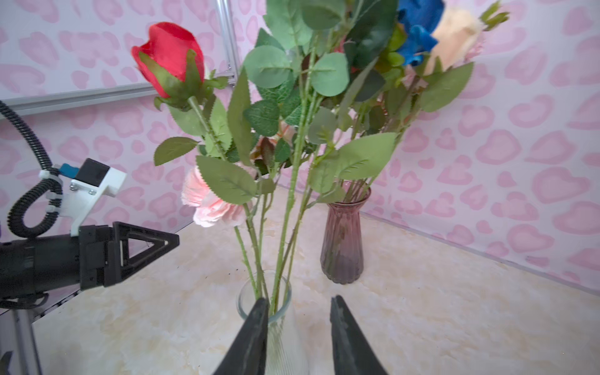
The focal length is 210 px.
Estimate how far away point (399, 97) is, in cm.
26.7
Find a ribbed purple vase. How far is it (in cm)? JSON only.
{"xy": [342, 264], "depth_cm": 45.0}
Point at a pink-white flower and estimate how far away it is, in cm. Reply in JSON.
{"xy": [213, 210], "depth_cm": 18.9}
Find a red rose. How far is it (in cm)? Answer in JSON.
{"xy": [172, 41], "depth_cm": 17.0}
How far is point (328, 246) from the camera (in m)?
0.46
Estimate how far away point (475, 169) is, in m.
0.49
